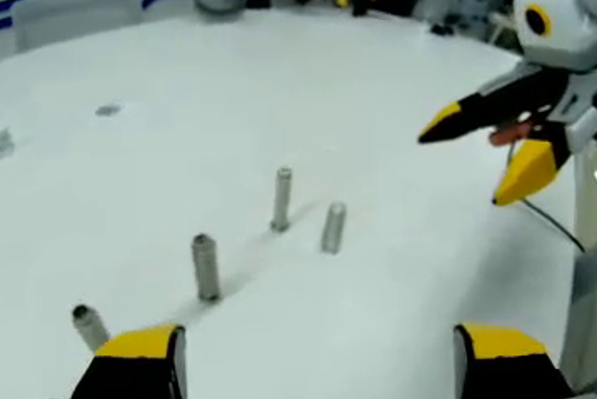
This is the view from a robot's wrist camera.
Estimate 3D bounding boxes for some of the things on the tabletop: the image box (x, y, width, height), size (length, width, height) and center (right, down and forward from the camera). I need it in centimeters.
metal cylinder: [192, 234, 28, 68], [1.4, 1.0, 5.6], [-6.0, 4.8, 22.4] cm
metal cylinder: [322, 202, 25, 52], [4.1, 1.6, 1.5], [3.0, 2.6, 29.9] cm

